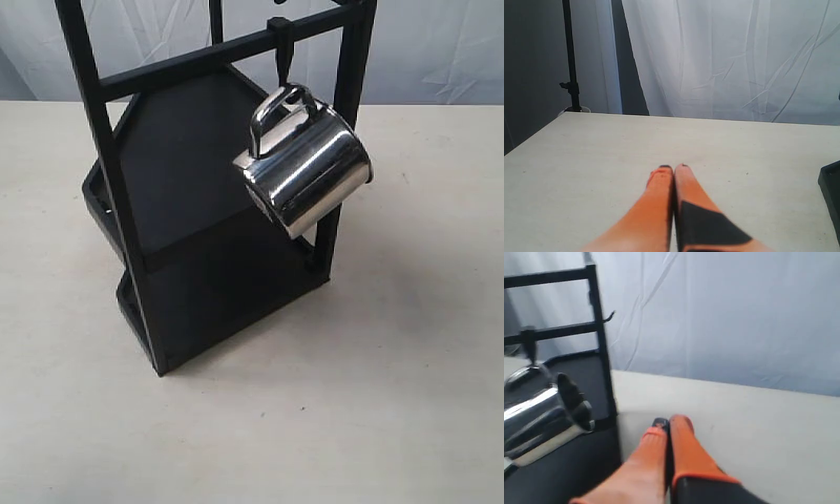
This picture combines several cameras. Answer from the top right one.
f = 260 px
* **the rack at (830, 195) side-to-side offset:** Right 0.25 meters
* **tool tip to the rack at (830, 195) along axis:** 0.24 meters
